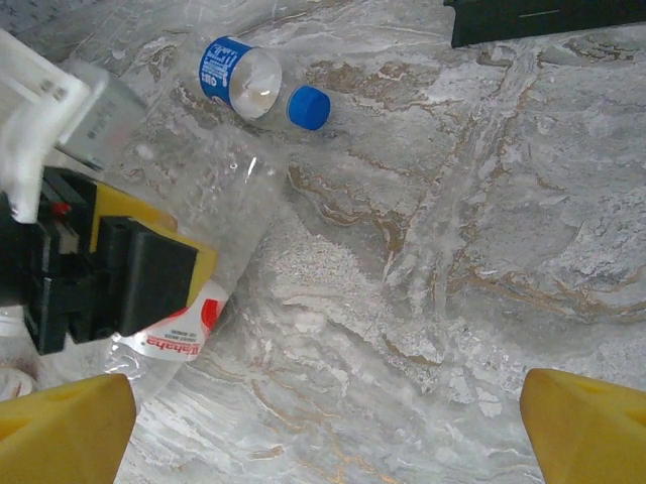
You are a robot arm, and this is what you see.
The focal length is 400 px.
**What's the 3D distance the blue cap at pixel (308, 108) to the blue-capped bottle at pixel (258, 81) in inches?**
Around 2.0 inches.

**How far is the blue cap from where the picture was taken in inches?**
Around 11.4 inches.

**I'm curious how wide the blue cap is. I need it in inches.**
Around 1.2 inches.

